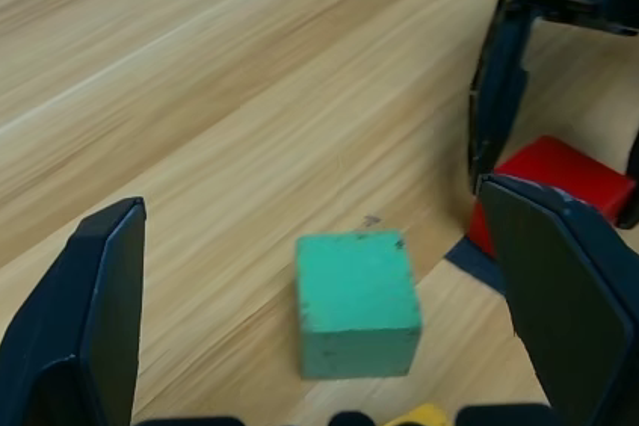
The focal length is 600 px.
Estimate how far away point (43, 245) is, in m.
0.273
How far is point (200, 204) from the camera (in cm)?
28.5
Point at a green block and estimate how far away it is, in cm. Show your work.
Location: (357, 302)
Endpoints: (354, 231), (362, 377)
Apparent size = √((362 − 354)² + (377 − 231)²) = 146 px
Physical size ≈ 5.4 cm
Depth = focal length × physical size / apparent size = 600 × 5.4 / 146 = 22.2 cm
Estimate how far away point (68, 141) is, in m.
0.316
